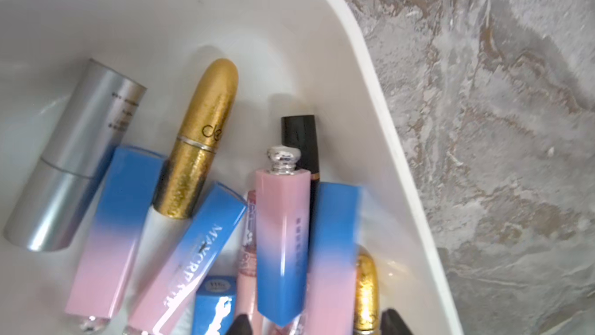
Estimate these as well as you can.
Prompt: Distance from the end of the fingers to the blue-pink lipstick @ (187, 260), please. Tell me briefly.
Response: Estimated at 3.0 inches.

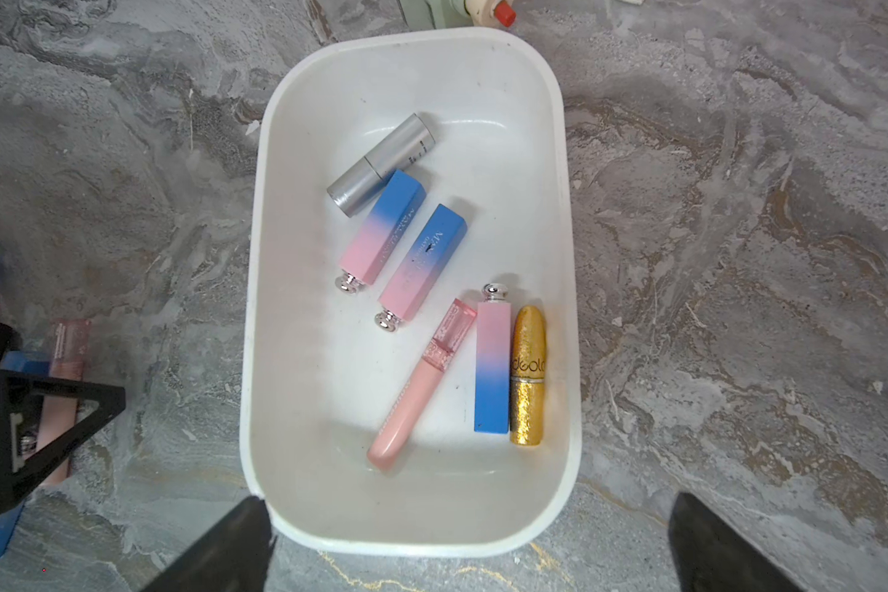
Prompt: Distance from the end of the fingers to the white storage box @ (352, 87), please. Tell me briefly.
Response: Estimated at 9.5 inches.

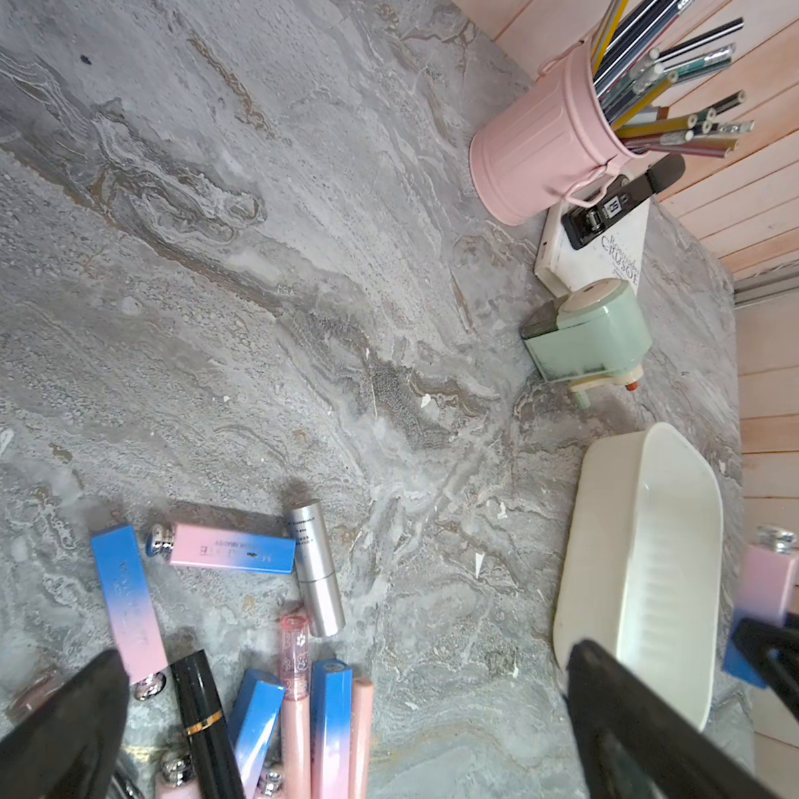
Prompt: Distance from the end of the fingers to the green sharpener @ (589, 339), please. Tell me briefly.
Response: Estimated at 13.8 inches.

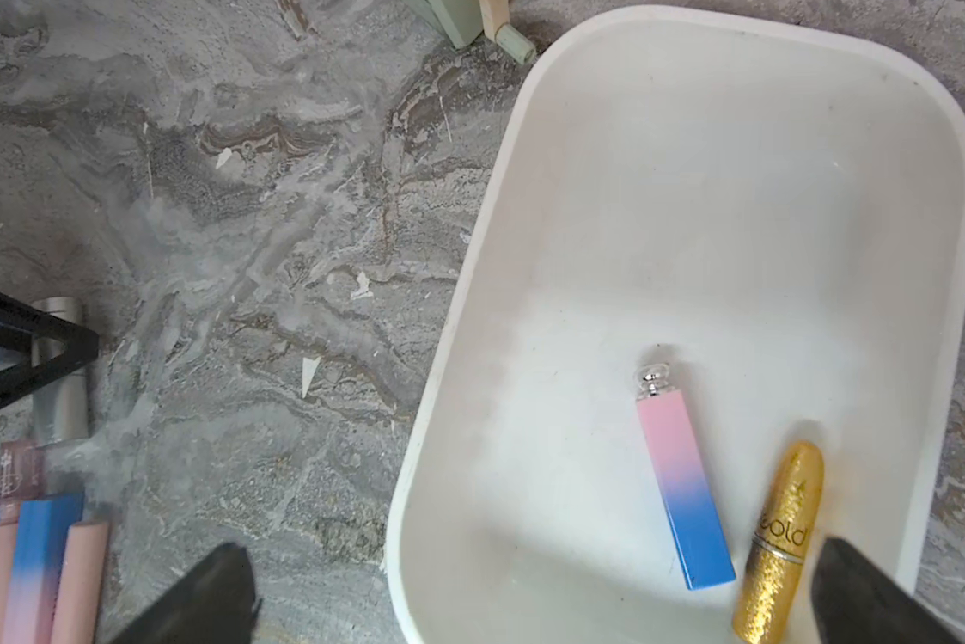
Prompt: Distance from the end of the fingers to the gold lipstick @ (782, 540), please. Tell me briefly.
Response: Estimated at 6.8 inches.

